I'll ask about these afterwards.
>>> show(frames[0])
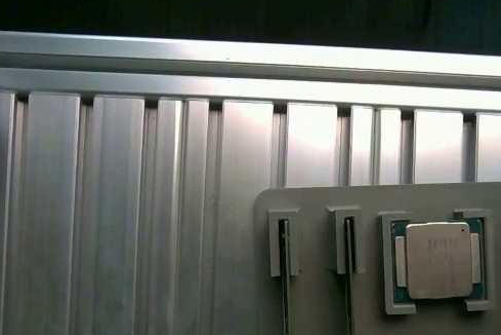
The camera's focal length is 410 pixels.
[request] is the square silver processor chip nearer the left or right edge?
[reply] right
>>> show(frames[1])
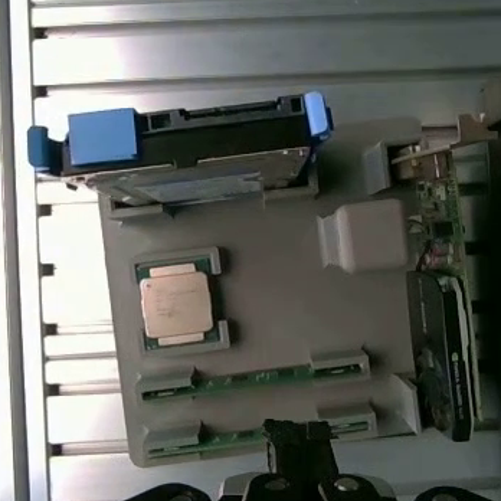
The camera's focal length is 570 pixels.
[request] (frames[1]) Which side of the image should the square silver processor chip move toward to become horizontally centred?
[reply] right
